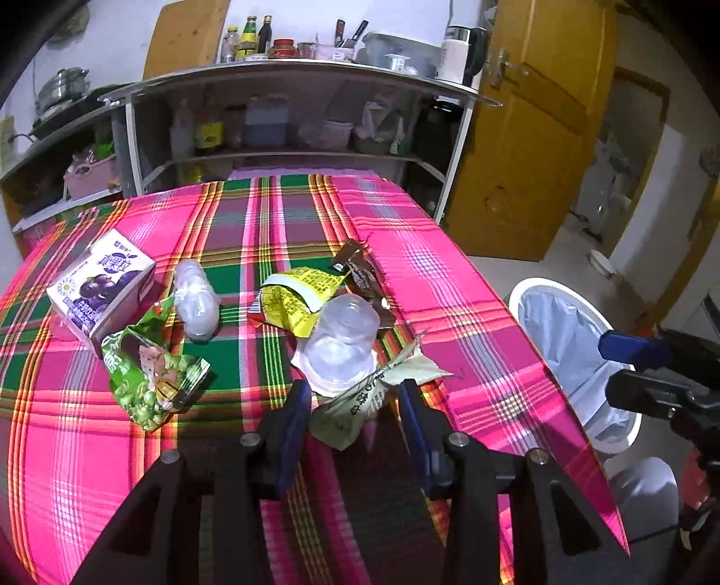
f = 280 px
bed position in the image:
bed not found
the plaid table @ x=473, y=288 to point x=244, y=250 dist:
20 cm
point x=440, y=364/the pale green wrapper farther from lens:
point x=440, y=364
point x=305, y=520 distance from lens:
9 cm
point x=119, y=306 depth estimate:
12 cm
